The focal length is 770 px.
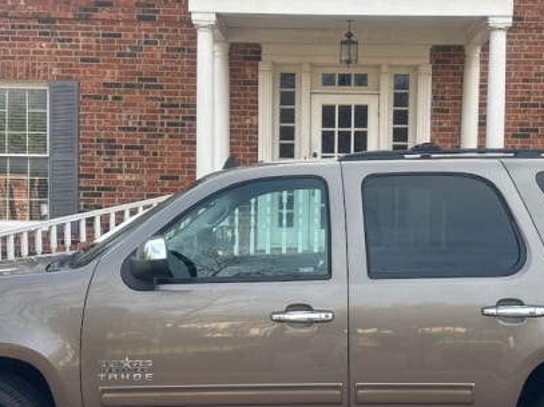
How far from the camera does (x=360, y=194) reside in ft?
12.2

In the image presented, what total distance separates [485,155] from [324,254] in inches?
38.3

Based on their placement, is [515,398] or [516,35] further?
[516,35]

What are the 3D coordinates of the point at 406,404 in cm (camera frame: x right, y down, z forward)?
(62, 92, 350)

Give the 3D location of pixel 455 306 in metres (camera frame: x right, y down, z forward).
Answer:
(0.84, 0.47, 3.48)

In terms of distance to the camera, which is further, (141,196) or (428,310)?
(141,196)

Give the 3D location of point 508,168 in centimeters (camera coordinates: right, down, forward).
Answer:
(117, -17, 375)

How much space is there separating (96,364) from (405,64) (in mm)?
7142

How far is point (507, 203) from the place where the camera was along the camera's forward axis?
3667 millimetres

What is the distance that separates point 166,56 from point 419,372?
705cm

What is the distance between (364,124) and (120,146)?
3103mm

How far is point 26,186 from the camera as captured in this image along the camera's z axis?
32.6ft

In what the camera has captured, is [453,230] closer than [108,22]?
Yes

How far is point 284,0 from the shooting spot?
8.16m

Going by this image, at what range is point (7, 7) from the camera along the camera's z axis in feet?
32.1

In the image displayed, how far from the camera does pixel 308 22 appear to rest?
8762 mm

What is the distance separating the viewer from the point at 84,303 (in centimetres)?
361

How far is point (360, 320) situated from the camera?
11.5 ft

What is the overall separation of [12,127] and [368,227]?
24.2ft

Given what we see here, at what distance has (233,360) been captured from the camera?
3526mm

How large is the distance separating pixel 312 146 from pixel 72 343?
681 centimetres
